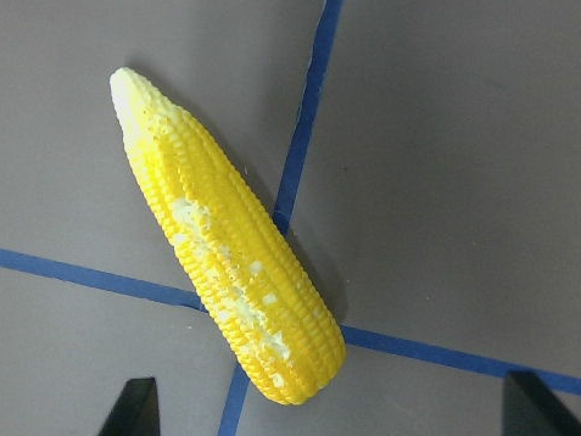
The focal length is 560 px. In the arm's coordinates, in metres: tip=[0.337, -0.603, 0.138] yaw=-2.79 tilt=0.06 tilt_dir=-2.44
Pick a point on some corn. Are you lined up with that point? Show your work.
Corn: at (261, 298)
Where the gripper would land: (295, 278)
Error right in the picture ≈ -0.018 m
Error up in the picture ≈ -0.007 m
Picture right, in the arm's axes = (cos(yaw), sin(yaw)) = (cos(-2.79), sin(-2.79)) = (-0.939, -0.344)
Picture up, in the arm's axes = (-sin(yaw), cos(yaw)) = (0.344, -0.939)
Move = error right × picture right + error up × picture up = -0.018 × (-0.939, -0.344) + (-0.007) × (0.344, -0.939) = (0.014, 0.013) m
Target = tip + move = (0.337, -0.603) + (0.014, 0.013) = (0.351, -0.590) m
Length of the move = √(0.014² + 0.013²) = 0.019 m
Lined up (within 0.02 m)? 0.019 < 0.02, so yes
